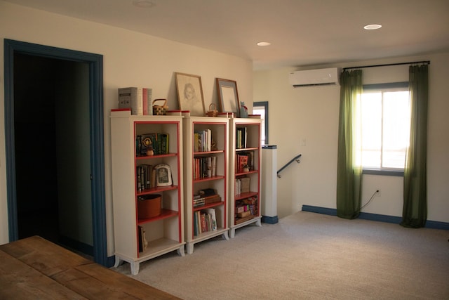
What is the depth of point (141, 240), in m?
3.637
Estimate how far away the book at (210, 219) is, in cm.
440.2
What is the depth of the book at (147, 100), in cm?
353.1
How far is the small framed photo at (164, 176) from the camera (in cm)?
385.7
